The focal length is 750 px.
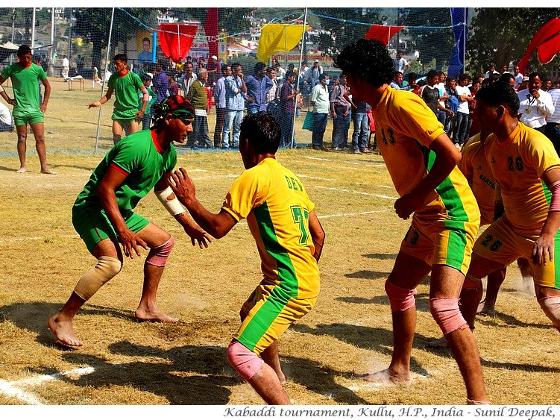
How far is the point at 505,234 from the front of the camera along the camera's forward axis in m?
5.20

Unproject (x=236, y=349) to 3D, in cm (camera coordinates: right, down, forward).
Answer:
(-23, 73, 391)

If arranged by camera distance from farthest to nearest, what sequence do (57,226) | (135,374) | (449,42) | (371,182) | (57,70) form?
(57,70), (449,42), (371,182), (57,226), (135,374)

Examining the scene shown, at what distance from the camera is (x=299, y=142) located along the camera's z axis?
66.8ft

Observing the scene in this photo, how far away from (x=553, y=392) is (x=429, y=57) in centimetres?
2030

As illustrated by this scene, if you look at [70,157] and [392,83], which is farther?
[392,83]

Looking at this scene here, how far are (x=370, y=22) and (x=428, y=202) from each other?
21.4m

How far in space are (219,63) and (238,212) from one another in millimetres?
16763

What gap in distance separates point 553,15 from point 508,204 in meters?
26.7

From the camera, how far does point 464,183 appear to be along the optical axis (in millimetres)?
4474

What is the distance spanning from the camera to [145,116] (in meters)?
18.7

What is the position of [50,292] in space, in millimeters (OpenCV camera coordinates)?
(-2055, 734, 6727)

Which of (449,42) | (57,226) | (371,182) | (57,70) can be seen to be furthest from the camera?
(57,70)

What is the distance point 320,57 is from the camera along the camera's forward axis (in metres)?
24.4

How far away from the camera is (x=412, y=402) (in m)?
4.51

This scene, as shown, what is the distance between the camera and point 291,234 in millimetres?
4121

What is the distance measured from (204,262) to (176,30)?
1413cm

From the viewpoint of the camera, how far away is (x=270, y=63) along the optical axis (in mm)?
21881

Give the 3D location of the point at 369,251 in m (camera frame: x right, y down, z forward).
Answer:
(1.05, 0.48, 8.78)

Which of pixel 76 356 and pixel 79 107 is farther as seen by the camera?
pixel 79 107

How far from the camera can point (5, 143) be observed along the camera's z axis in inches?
699

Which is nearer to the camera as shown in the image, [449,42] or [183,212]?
[183,212]

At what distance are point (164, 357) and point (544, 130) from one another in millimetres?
10156
